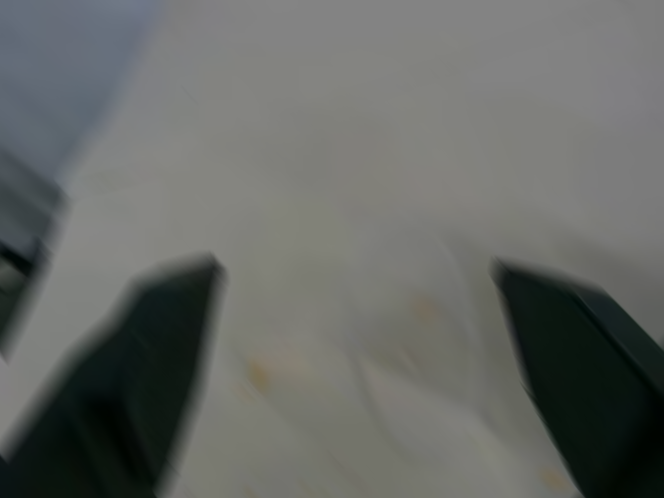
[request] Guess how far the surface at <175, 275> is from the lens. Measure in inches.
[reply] approximately 3.2 inches
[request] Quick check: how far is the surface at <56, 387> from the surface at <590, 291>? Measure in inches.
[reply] approximately 3.5 inches
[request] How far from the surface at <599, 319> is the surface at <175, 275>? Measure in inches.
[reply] approximately 3.0 inches
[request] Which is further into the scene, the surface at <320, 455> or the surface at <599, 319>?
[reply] the surface at <320, 455>
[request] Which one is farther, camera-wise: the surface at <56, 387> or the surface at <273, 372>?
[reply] the surface at <273, 372>
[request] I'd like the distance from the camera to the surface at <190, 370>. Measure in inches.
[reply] approximately 3.1 inches
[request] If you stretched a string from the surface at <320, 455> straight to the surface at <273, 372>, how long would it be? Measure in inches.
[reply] approximately 1.4 inches
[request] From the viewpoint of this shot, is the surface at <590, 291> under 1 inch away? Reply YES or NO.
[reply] NO
